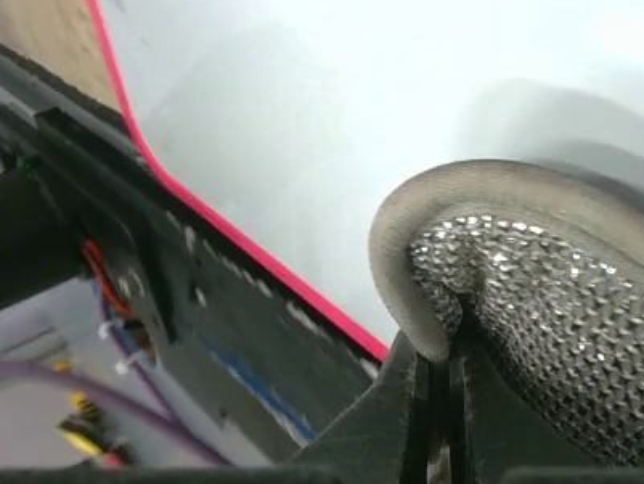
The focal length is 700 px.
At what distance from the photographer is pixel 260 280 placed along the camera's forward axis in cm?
23.8

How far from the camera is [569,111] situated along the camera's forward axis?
0.10 metres

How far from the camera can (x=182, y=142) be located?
241 mm

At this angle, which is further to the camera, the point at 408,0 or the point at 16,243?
the point at 16,243

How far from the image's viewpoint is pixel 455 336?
12.9cm

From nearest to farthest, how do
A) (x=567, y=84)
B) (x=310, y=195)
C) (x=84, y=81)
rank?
(x=567, y=84), (x=310, y=195), (x=84, y=81)

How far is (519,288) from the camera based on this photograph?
11.8cm

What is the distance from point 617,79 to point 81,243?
0.32 meters

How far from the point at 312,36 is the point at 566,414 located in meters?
0.09

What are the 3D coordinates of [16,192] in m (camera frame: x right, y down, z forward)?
(-0.145, -0.024, 0.371)

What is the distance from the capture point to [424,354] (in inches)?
4.74

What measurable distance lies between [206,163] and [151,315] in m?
0.13

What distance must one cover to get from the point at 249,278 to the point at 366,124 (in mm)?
107

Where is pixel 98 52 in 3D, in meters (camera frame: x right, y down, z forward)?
(-0.081, -0.070, 0.279)

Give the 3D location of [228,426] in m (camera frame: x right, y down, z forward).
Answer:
(-0.044, 0.091, 0.353)

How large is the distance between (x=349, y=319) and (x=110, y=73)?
139mm

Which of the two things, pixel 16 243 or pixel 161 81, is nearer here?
pixel 161 81

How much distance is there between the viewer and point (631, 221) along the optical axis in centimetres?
9.7

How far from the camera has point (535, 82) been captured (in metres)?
0.10

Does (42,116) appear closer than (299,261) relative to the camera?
No

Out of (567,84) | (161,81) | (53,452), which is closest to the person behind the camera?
(567,84)

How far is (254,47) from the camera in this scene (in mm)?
174

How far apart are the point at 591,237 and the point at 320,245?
0.321 feet
